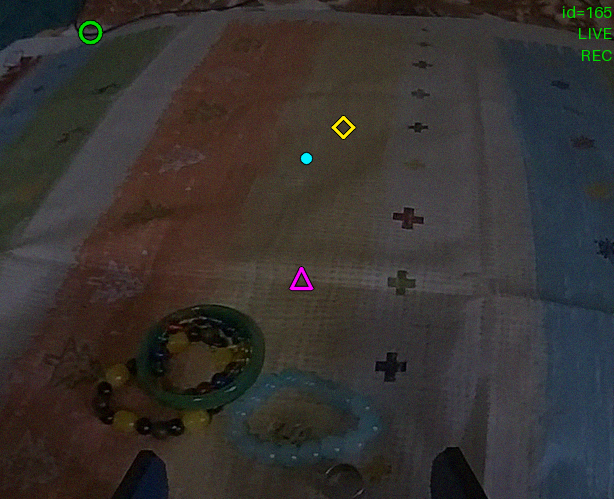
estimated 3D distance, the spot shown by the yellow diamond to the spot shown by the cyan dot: 5.0 cm.
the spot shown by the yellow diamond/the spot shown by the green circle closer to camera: The spot shown by the yellow diamond.
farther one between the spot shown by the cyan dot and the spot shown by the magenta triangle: The spot shown by the cyan dot.
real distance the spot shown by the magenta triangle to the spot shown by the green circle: 60.8 cm.
